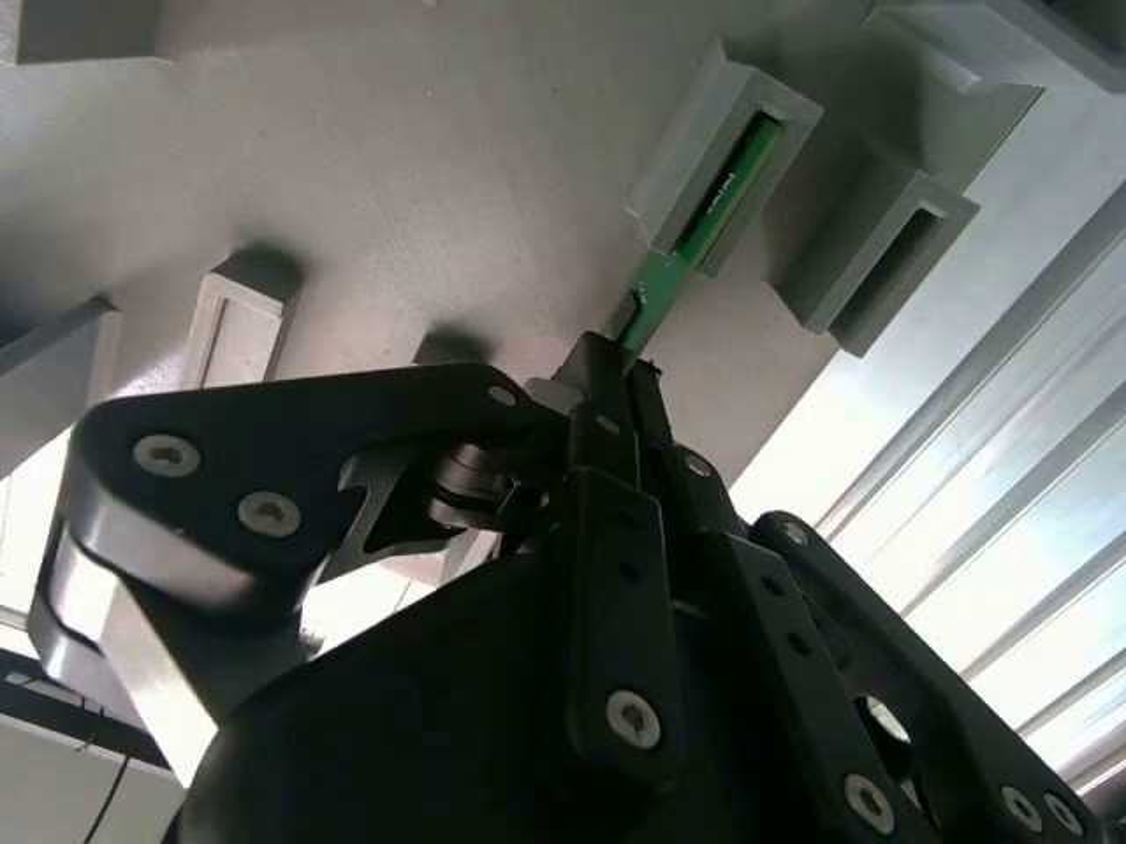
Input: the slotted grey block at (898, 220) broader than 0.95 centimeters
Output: Yes.
